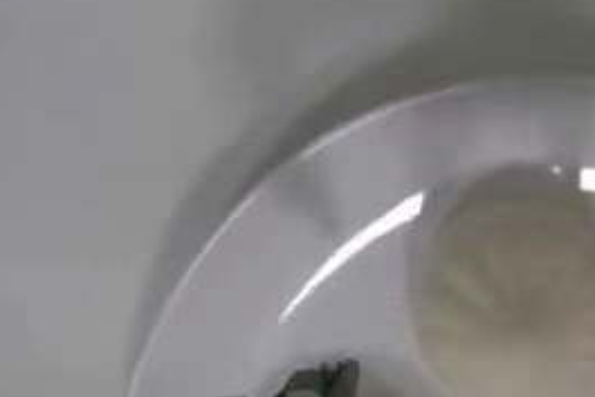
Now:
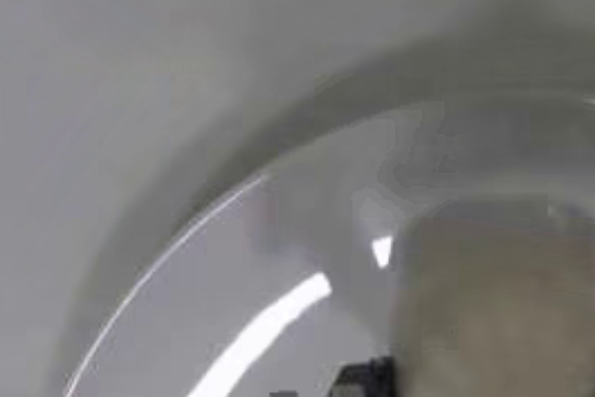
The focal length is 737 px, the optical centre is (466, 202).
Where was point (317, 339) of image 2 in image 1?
[351, 306]
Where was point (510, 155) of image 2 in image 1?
[523, 135]
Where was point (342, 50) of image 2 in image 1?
[370, 42]
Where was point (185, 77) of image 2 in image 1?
[228, 67]
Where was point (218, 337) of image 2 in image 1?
[264, 299]
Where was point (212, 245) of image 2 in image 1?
[259, 216]
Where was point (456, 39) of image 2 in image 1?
[472, 31]
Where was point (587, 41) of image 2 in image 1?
[588, 33]
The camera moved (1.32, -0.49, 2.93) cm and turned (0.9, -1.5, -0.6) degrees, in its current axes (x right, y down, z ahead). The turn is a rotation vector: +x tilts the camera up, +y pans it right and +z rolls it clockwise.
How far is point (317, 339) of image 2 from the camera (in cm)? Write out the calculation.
Same point in image 1: (351, 306)
Lens distortion: small
With the camera's turn undone = (351, 306) rotated by (-0.9, 1.5, 0.6) degrees = (369, 316)
Parallax in x = 369 - 317 = 52 px
Pixels from centre = 369 - 466 = -97 px
Depth = (focal length * move right - pixels from centre * move ahead) / parallax = (737 * 1.32 - (-97) * 2.93) / 52 = (972.84 - (-284.21)) / 52 = 1257.05 / 52 = 24.2 cm
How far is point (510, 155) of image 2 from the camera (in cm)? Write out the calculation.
Same point in image 1: (523, 135)
Lens distortion: small
With the camera's turn undone = (523, 135) rotated by (-0.9, 1.5, 0.6) degrees = (543, 147)
Parallax in x = 543 - 510 = 33 px
Pixels from centre = 543 - 466 = 77 px
Depth = (focal length * move right - pixels from centre * move ahead) / parallax = (737 * 1.32 - 77 * 2.93) / 33 = (972.84 - 225.61) / 33 = 747.23 / 33 = 22.6 cm
